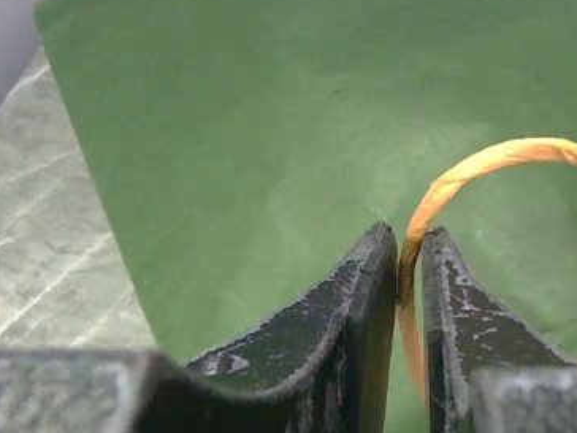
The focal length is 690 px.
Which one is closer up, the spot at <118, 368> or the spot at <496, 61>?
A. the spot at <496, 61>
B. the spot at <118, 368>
B
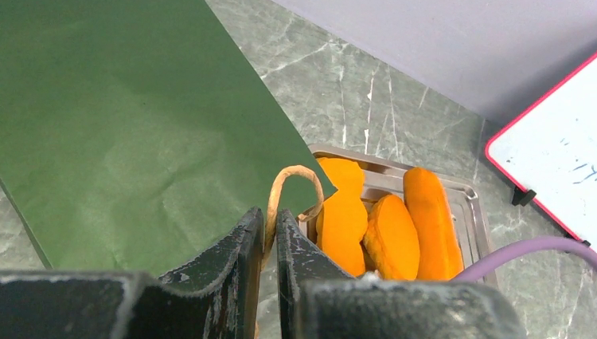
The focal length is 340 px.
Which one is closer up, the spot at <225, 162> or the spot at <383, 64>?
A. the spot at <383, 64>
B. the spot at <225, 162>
B
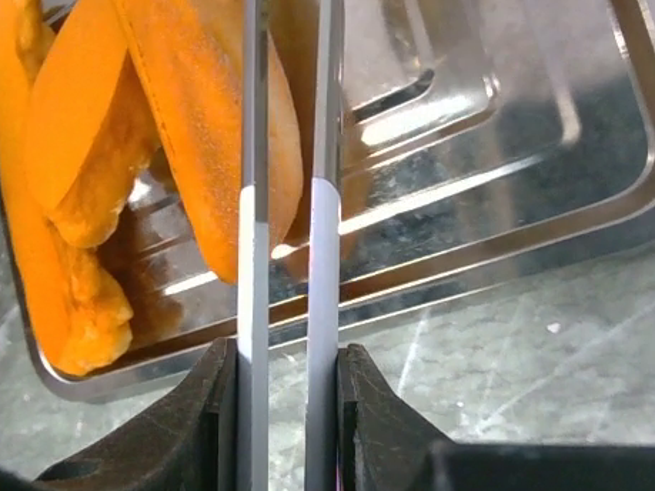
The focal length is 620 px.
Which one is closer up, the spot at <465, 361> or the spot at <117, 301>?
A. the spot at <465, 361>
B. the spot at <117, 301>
A
